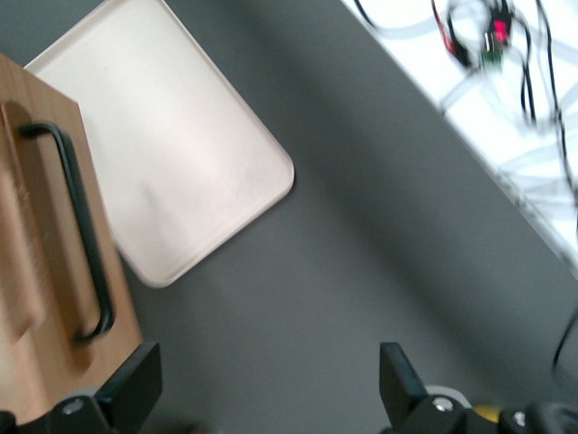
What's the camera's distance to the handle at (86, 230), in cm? Approx. 30.9cm
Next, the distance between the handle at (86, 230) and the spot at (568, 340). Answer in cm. Approx. 62.0cm
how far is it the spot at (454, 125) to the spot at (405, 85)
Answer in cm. Approx. 9.0cm
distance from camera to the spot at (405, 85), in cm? Approx. 53.2cm
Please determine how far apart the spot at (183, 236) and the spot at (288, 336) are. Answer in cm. Approx. 21.0cm
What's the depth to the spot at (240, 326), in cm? Approx. 53.2cm
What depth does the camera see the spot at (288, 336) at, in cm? Approx. 52.9cm
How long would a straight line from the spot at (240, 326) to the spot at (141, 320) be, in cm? Approx. 14.5cm
